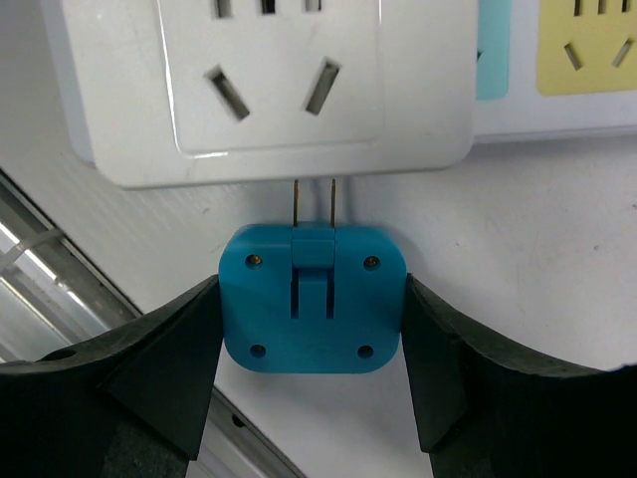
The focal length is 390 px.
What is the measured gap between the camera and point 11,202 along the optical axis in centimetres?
15.3

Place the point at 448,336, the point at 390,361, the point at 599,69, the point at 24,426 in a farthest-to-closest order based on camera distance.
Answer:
the point at 390,361 > the point at 599,69 > the point at 448,336 > the point at 24,426

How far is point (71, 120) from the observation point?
0.141 metres

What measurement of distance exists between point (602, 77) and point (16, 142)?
0.654 feet

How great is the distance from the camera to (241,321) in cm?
13.7

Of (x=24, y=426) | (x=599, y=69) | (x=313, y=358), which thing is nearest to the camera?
(x=24, y=426)

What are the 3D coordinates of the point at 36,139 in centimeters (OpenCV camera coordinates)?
(-11.0, -3.7, 14.6)

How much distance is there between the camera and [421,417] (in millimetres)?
113

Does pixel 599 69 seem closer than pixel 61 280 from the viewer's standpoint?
Yes

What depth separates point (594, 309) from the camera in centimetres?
15.6

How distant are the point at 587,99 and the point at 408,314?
83 millimetres

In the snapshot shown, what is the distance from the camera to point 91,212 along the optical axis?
0.500 ft

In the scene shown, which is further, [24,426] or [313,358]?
[313,358]

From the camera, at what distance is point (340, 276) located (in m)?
0.131

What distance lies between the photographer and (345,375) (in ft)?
0.544

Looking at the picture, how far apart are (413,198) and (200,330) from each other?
8.8 centimetres

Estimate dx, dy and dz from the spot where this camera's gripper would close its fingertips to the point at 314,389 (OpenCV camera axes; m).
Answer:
(0.000, 0.047, 0.019)

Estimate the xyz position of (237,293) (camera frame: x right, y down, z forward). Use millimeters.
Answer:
(-30, 19, 133)

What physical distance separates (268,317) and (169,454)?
0.171 feet

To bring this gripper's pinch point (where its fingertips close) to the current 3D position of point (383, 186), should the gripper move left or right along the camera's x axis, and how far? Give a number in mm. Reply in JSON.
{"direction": "right", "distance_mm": 27}

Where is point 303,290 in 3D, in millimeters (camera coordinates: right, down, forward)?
(-8, 18, 132)

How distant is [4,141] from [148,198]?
0.058 metres

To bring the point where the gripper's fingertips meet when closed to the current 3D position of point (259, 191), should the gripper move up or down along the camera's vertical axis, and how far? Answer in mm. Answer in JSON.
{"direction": "up", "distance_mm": 36}

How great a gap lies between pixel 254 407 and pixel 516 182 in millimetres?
142

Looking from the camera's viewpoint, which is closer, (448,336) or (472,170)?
(448,336)

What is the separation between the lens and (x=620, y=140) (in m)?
0.141

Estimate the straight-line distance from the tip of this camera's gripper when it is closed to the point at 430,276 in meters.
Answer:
0.047
